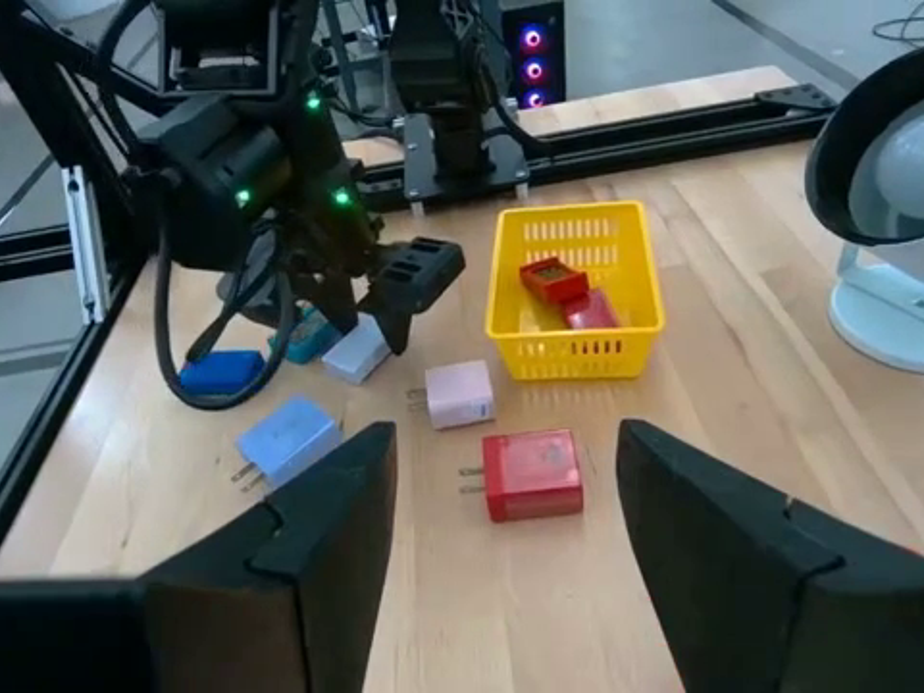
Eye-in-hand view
If a robot sorting these two by position mixed up its rule and ordered them left-to-right instead of right-to-left, which comes first, the red block at (532, 480) or the light blue block at (293, 436)? -> the light blue block
For a viewer looking at a mirror reflection of this photo, which item sits on the left-hand side, the light blue block at (293, 436) or the red block at (532, 480)? -> the red block
